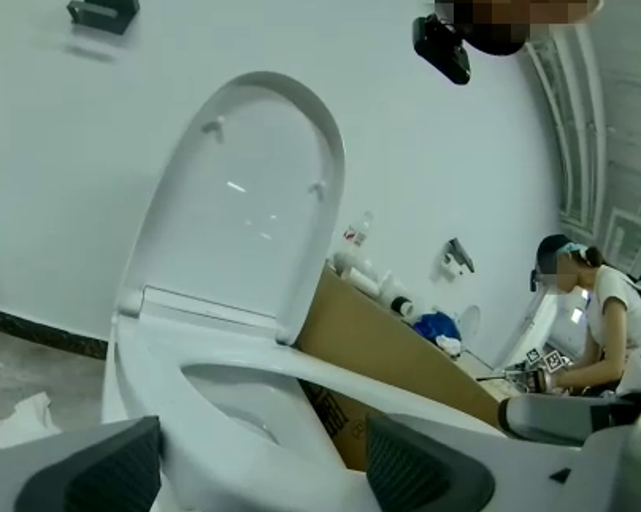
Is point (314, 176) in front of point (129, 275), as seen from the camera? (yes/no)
No.

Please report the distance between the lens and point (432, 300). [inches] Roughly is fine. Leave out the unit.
54

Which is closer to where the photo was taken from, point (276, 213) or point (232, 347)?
point (232, 347)

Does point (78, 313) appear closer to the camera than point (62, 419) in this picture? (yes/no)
No.

